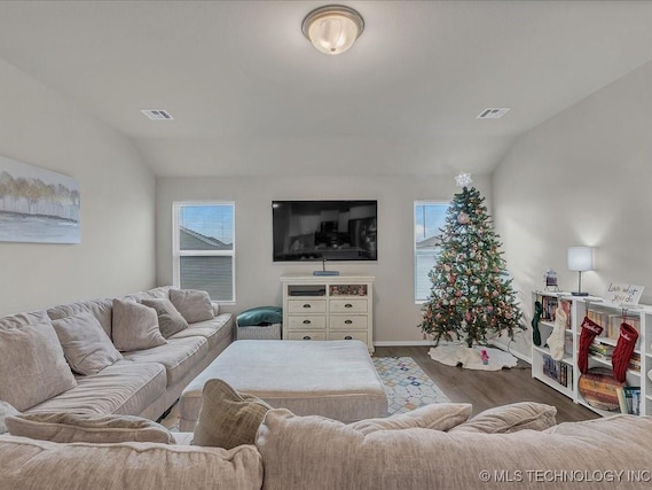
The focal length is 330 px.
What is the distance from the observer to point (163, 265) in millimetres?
4650

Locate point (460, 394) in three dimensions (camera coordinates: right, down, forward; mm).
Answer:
(1227, 1368, 3063)

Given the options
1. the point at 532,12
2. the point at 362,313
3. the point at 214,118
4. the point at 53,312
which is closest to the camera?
the point at 532,12

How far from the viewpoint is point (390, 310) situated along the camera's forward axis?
471cm

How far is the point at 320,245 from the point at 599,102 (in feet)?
10.7

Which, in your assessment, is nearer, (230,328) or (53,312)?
(53,312)

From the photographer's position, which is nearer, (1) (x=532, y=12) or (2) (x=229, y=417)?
(2) (x=229, y=417)

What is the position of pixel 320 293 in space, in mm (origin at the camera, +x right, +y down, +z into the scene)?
(-79, 627, 4316)

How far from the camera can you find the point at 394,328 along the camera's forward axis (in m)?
4.70

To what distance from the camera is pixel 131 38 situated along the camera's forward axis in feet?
7.03

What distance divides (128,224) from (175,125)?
1316mm

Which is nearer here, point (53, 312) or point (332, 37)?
point (332, 37)

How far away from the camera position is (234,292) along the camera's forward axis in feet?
15.4

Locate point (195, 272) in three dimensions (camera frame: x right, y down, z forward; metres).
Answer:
(-1.88, 0.40, 4.74)

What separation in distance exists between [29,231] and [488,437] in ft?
10.5

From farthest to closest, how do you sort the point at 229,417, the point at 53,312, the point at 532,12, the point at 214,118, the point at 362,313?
the point at 362,313
the point at 214,118
the point at 53,312
the point at 532,12
the point at 229,417

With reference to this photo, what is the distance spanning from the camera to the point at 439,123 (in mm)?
3616

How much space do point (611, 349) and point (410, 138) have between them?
2882mm

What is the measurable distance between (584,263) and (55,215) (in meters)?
4.59

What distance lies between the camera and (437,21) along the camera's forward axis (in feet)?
6.64

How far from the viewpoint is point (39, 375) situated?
6.20 feet

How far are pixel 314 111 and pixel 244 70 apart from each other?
0.92m

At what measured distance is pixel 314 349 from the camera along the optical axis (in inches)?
111
